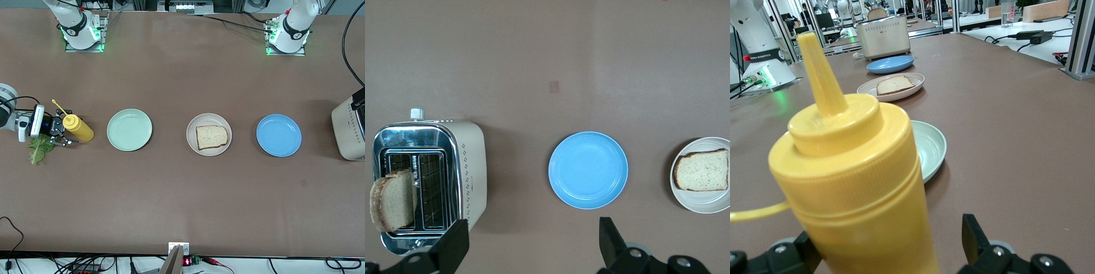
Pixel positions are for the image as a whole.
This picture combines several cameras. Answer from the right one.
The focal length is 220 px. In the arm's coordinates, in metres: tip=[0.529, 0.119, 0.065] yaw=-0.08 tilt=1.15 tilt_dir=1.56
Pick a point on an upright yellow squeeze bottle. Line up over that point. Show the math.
Upright yellow squeeze bottle: pixel (853, 183)
Going straight down, the gripper lands at: (916, 271)
Error right in the image ≈ 0.003 m
Error up in the image ≈ -0.053 m (measured in the arm's xy plane; from this camera angle, the point appears above the landing spot)
Image right, in the arm's axes = (cos(yaw), sin(yaw)) = (cos(-0.08), sin(-0.08)) = (0.997, -0.080)
Image up, in the arm's axes = (-sin(yaw), cos(yaw)) = (0.080, 0.997)
Move = error right · image right + error up · image up = 0.003 · (0.997, -0.080) + (-0.053) · (0.080, 0.997) = (-0.001, -0.053) m
New position = tip + move = (0.529, 0.119) + (-0.001, -0.053) = (0.528, 0.066) m
Distance to move = √((-0.001)² + (-0.053)²) = 0.053 m
Lined up already (within 0.02 m)? 0.053 ≥ 0.02, so no
